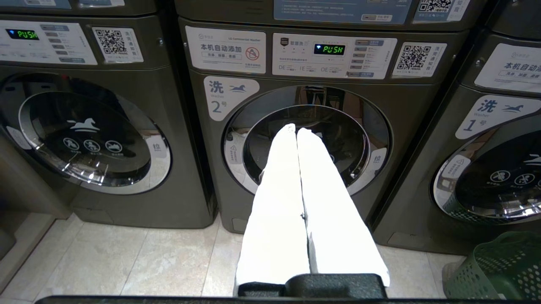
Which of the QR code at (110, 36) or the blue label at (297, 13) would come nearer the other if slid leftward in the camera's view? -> The blue label.
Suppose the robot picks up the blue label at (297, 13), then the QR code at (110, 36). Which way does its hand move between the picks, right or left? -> Left.
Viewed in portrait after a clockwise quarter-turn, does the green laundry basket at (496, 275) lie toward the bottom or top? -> Bottom.
